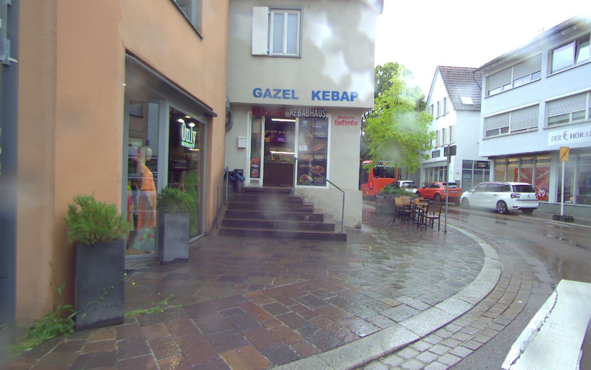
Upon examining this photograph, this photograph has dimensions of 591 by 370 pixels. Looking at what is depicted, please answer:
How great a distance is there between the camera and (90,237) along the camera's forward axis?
3.37 metres

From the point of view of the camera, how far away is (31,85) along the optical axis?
327 cm

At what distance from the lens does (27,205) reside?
332 centimetres

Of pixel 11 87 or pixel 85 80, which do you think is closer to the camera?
pixel 11 87

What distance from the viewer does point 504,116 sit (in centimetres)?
2139

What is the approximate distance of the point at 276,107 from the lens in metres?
10.5

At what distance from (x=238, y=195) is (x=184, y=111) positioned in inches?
115

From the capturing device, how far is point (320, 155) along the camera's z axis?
10.4 meters

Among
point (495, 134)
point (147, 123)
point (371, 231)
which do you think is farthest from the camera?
point (495, 134)

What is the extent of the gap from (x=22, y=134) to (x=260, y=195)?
20.3 ft

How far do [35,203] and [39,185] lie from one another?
16 cm

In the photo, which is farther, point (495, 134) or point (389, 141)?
point (495, 134)

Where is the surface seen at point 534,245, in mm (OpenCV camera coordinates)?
(6129, 1487, 8587)

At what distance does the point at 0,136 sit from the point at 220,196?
6289 mm

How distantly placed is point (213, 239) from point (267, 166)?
6.25 m

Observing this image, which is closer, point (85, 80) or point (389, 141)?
point (85, 80)

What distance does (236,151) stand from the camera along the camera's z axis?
10.4 meters

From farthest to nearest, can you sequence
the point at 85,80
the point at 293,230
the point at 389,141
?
1. the point at 389,141
2. the point at 293,230
3. the point at 85,80

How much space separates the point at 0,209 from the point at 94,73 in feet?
5.32

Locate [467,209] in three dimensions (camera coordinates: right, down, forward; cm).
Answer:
(1041, 140, 2042)

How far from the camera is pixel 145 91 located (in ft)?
19.1

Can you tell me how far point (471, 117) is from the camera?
1091 inches

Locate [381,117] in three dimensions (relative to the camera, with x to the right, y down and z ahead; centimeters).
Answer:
(409, -306, 1624)
